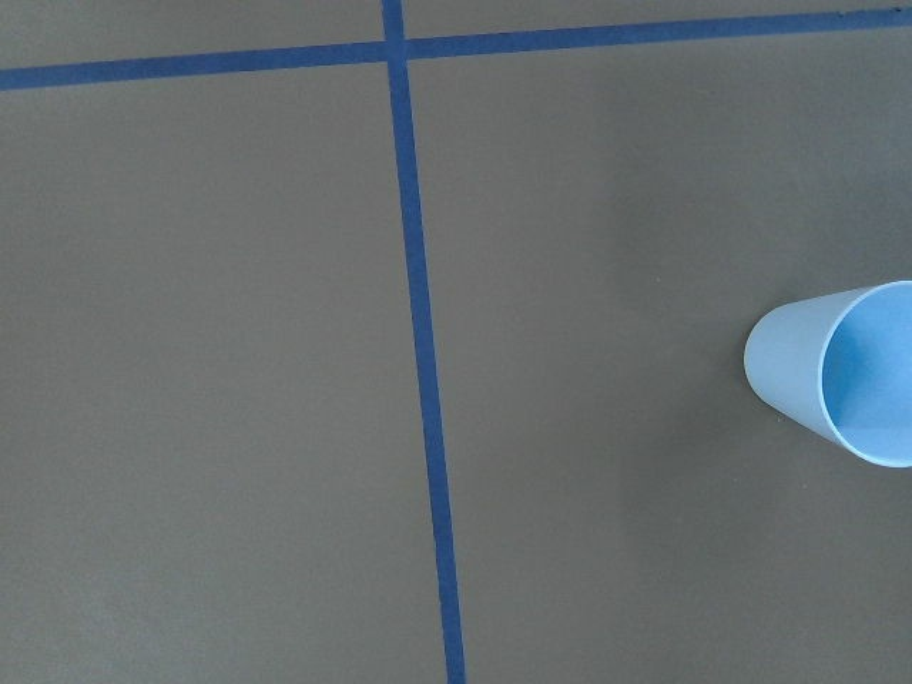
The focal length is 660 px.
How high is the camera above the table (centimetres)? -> Approximately 33.9 cm
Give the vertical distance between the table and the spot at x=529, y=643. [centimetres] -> Approximately 0.0 cm
